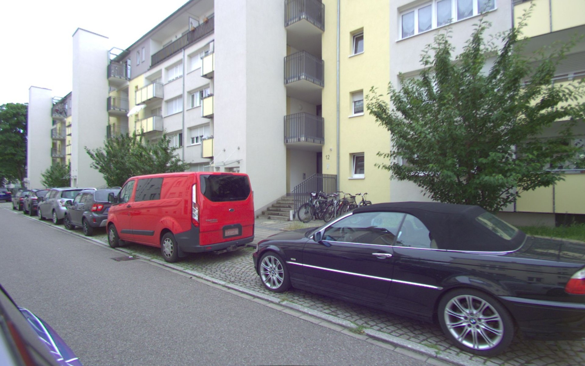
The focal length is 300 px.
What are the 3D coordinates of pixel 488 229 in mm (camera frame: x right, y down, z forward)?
(2010, 465, 3052)

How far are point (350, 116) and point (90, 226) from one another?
435 inches

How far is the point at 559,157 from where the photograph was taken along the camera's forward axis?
7.25 m

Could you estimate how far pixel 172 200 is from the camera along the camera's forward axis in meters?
6.47

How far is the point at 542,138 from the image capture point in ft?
24.3

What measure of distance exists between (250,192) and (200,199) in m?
1.39

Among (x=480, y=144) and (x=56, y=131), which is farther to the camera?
(x=56, y=131)

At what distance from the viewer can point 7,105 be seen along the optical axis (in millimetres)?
52424

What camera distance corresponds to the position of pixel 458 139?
835cm

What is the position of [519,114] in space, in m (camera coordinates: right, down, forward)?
(5.48, -1.56, 7.21)

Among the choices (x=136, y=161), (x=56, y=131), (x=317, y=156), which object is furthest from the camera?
(x=56, y=131)

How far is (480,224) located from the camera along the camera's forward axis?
10.2ft

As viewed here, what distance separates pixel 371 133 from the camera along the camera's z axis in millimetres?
13349

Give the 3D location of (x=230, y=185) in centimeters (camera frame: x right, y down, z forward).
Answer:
(-152, 9, 801)

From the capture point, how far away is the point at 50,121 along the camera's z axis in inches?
1835

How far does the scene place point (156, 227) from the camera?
22.2ft

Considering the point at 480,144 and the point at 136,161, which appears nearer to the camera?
the point at 480,144

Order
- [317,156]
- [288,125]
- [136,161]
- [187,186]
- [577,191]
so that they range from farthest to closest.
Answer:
[136,161], [317,156], [288,125], [577,191], [187,186]

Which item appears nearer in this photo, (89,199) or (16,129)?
(89,199)

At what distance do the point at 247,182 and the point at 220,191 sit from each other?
1250 mm

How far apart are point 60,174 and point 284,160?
33152mm

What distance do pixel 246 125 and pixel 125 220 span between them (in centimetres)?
646

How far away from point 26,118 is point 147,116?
41.9m
